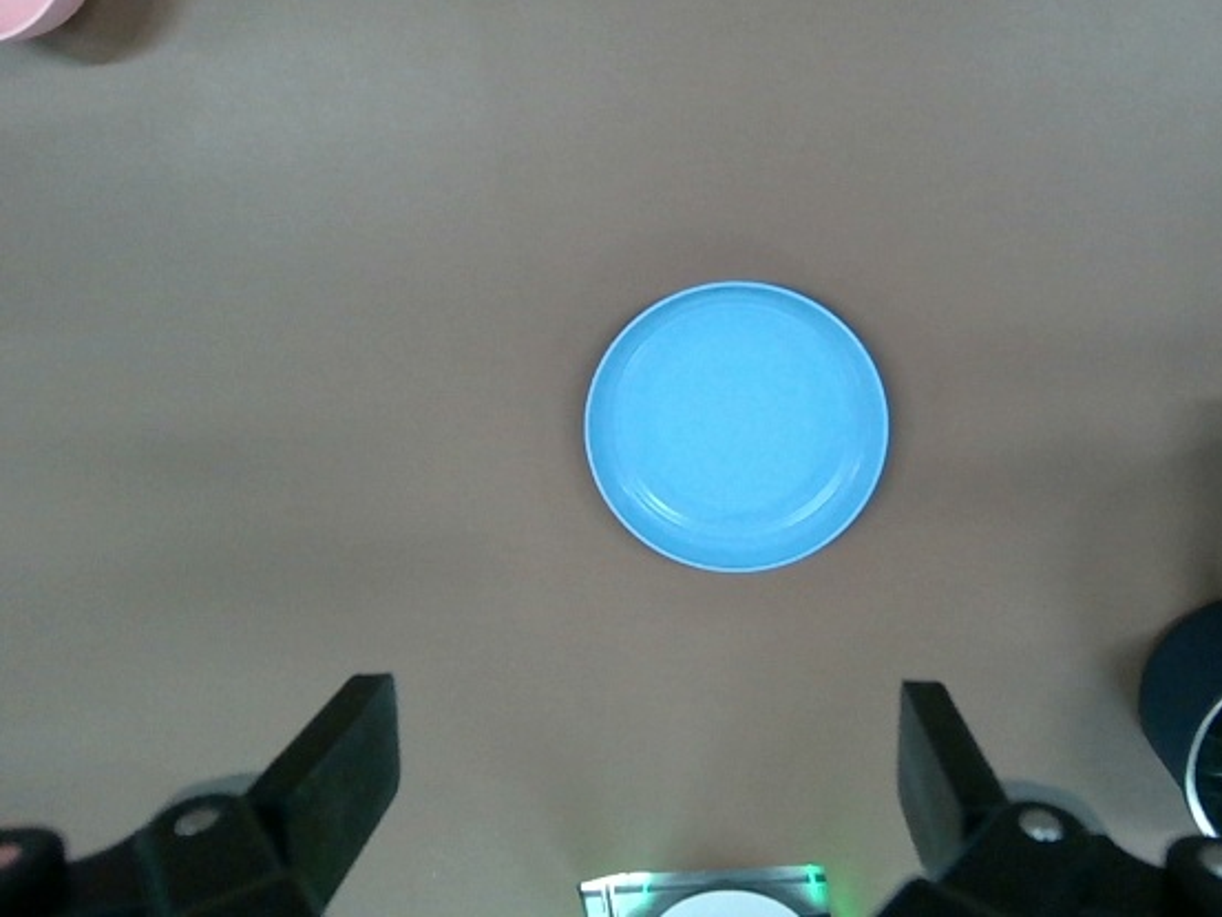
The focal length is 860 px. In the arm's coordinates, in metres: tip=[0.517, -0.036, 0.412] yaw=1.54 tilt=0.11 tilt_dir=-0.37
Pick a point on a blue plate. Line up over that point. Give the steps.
Blue plate: at (739, 409)
Spot straight below the gripper: (712, 344)
Error right in the image ≈ 0.017 m
Error up in the image ≈ -0.043 m
Image right, in the arm's axes = (cos(yaw), sin(yaw)) = (cos(1.54), sin(1.54)) = (0.031, 1.000)
Image up, in the arm's axes = (-sin(yaw), cos(yaw)) = (-1.000, 0.031)
Move = error right × image right + error up × image up = 0.017 × (0.031, 1.000) + (-0.043) × (-1.000, 0.031) = (0.044, 0.016) m
Goal = tip + move = (0.517, -0.036) + (0.044, 0.016) = (0.561, -0.020) m
Length of the move = √(0.044² + 0.016²) = 0.047 m
Lined up before moving (within 0.02 m)? 0.047 ≥ 0.02, so no
